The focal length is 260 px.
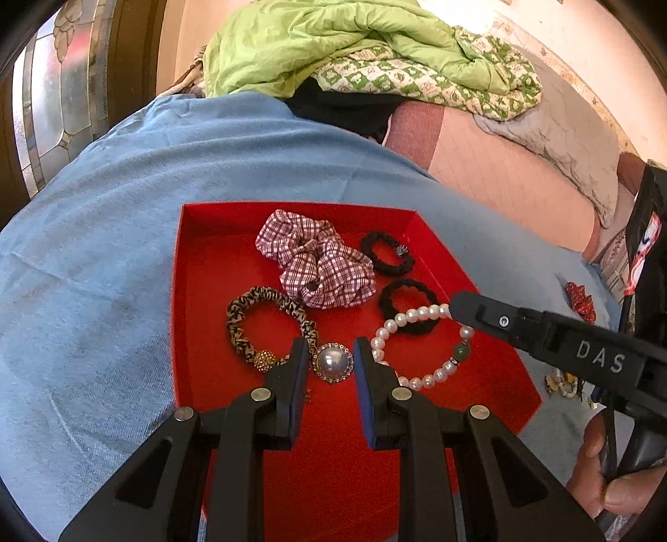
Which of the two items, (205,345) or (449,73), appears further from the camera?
(449,73)

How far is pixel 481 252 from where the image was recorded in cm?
33.3

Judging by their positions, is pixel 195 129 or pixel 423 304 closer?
pixel 423 304

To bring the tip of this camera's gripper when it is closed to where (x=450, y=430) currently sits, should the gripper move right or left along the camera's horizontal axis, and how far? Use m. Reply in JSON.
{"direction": "right", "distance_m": 0.037}

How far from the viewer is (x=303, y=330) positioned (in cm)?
16.4

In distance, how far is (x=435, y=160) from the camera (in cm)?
49.8

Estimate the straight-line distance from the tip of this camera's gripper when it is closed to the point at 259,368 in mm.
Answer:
46

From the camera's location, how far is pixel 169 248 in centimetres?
18.2

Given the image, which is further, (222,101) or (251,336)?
(222,101)

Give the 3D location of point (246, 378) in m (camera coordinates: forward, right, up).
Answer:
(0.138, -0.051, -0.059)

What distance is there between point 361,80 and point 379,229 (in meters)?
0.402

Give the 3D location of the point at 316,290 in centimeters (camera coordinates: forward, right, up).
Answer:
(16.7, -1.0, -0.7)

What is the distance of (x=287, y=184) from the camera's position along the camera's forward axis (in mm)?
294

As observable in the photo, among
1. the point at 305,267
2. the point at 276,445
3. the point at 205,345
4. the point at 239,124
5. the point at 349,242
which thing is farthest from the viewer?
the point at 239,124

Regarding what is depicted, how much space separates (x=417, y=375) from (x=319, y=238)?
0.128 metres

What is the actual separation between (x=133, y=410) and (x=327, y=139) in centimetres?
45.0

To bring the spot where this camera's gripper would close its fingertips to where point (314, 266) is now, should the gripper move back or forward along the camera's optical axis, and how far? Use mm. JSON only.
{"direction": "forward", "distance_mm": 42}

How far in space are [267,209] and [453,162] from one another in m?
0.482

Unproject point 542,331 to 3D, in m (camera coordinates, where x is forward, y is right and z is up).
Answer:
(0.079, 0.088, -0.022)

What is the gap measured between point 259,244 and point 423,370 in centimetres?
15.8

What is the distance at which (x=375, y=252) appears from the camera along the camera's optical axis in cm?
25.0

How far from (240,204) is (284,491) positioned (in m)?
0.202

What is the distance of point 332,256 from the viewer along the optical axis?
7.03 inches

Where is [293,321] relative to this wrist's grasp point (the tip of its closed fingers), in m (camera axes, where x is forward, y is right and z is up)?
(0.041, -0.026, 0.006)

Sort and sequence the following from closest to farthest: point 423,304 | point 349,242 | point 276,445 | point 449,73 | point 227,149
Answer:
1. point 276,445
2. point 423,304
3. point 349,242
4. point 227,149
5. point 449,73

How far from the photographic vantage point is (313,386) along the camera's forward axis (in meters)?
0.148

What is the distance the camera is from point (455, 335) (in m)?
0.209
